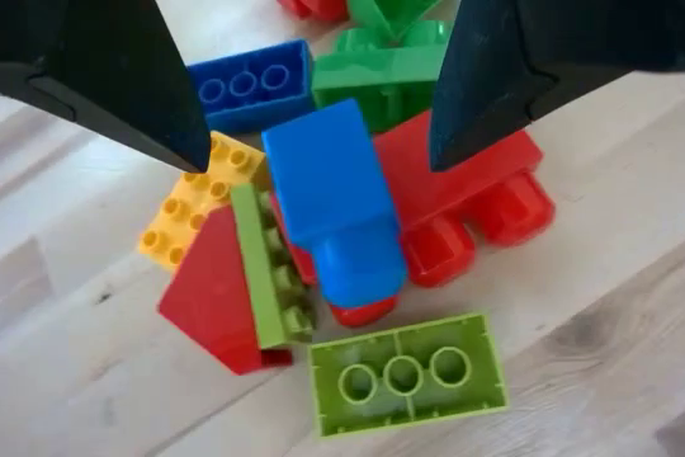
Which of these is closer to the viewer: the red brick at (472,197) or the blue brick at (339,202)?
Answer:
The nearer one is the blue brick.
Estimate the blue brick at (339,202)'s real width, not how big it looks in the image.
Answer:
It measures about 0.032 m.
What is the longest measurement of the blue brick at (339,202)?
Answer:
close to 0.063 m
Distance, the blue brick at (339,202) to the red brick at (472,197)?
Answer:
Straight line: 0.054 m.
